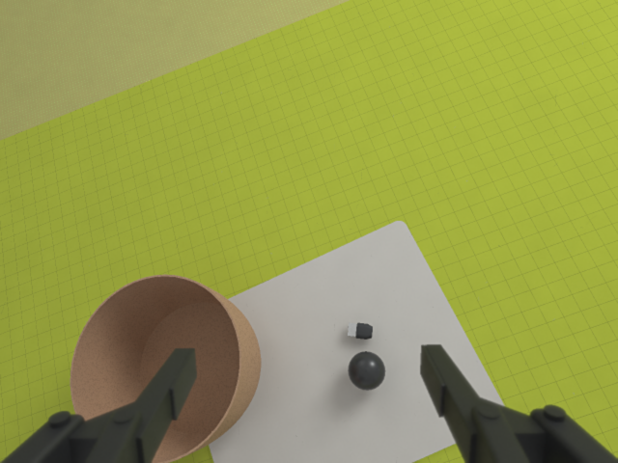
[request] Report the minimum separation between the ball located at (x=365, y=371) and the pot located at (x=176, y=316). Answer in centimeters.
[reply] 9.4
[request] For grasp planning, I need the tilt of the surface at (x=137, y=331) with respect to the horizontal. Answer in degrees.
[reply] 79
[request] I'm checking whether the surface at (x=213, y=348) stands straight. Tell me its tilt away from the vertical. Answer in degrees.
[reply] 90
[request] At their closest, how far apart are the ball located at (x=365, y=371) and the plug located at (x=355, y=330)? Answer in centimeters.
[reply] 1.5
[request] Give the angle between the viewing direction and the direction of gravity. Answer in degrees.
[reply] 20
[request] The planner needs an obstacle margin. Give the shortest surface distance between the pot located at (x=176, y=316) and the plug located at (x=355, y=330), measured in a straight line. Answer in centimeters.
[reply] 9.9
